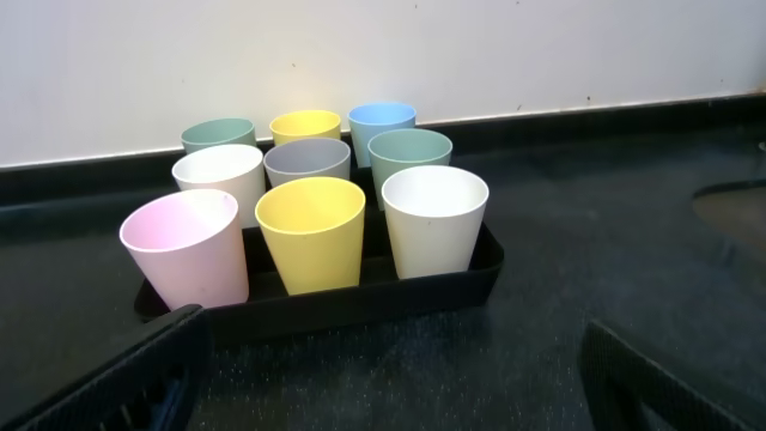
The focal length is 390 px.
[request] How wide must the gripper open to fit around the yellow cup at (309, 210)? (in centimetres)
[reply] 6.3 cm
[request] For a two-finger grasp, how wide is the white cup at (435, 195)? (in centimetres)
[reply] 6.3 cm
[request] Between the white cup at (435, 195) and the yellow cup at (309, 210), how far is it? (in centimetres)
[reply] 9.7 cm
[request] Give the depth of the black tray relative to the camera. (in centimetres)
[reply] 26.5 cm
